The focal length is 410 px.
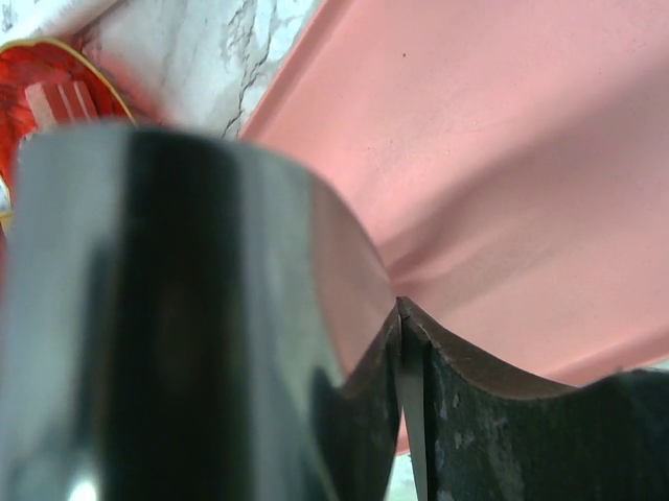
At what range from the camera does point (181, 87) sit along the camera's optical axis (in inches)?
10.70

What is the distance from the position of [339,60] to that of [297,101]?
0.034 meters

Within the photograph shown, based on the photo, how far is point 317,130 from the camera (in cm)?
22.9

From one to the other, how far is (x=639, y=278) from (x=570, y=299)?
29 mm

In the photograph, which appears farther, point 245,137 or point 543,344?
point 245,137

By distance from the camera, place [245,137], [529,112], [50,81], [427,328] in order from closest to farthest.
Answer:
[427,328] < [529,112] < [245,137] < [50,81]

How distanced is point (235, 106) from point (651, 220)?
0.742 ft

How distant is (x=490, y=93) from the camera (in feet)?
0.589

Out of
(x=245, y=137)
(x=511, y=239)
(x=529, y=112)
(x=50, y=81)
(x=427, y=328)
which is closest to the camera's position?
(x=427, y=328)

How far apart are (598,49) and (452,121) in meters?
0.061

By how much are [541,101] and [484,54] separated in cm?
3.2

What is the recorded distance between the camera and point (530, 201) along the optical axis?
188 millimetres

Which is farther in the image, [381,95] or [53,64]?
[53,64]

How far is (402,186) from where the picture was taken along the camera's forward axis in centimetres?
21.6

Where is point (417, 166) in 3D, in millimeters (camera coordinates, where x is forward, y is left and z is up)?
(208, -41, 44)

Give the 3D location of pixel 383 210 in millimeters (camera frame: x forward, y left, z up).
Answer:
(227, -25, 24)

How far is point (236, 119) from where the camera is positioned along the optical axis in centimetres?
25.8

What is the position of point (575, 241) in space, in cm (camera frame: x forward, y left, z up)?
(18.4, -10.8, 0.5)

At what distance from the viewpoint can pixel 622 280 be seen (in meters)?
0.181

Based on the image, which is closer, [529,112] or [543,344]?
[529,112]

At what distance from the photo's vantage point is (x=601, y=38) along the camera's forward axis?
0.154 m

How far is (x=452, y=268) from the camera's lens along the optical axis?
21.9cm

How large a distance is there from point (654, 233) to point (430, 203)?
3.80 inches
